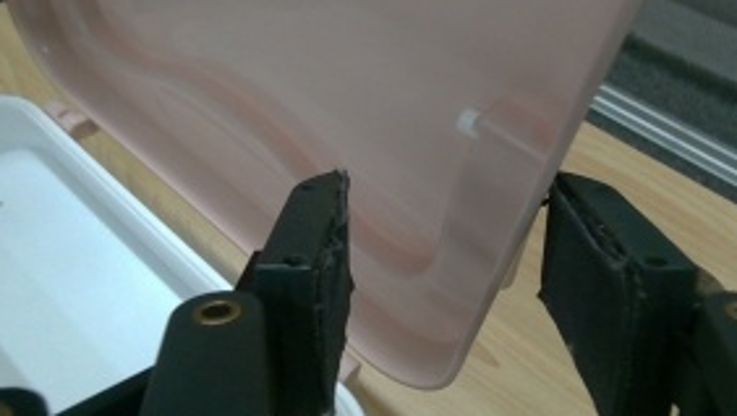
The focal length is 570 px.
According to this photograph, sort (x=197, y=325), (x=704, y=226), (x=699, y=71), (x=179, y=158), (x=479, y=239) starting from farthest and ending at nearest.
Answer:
(x=699, y=71), (x=704, y=226), (x=179, y=158), (x=479, y=239), (x=197, y=325)

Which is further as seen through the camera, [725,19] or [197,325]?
[725,19]

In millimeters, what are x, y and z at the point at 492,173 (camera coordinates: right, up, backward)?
(28, 8, -126)

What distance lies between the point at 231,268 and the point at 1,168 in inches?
4.88

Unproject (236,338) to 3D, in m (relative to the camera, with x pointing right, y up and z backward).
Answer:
(-0.015, -0.015, -0.065)

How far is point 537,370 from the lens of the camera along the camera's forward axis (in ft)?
0.975

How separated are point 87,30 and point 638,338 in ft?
0.743

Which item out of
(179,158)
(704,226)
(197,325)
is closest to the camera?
(197,325)

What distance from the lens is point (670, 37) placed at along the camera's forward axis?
1.284 meters

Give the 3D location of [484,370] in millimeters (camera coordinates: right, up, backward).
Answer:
(61, -85, -298)

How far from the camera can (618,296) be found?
0.074 m

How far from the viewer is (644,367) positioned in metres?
0.073

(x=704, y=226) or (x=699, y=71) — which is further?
(x=699, y=71)

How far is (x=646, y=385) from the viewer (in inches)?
2.91

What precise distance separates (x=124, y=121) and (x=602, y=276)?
0.634 feet

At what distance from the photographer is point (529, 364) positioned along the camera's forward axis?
0.299m

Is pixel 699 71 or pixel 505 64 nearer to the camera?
pixel 505 64

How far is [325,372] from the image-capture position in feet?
0.256

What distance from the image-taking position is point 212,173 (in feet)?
0.668

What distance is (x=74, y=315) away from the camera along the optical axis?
208 mm

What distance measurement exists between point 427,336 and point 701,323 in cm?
10.5

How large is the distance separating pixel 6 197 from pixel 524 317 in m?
0.254
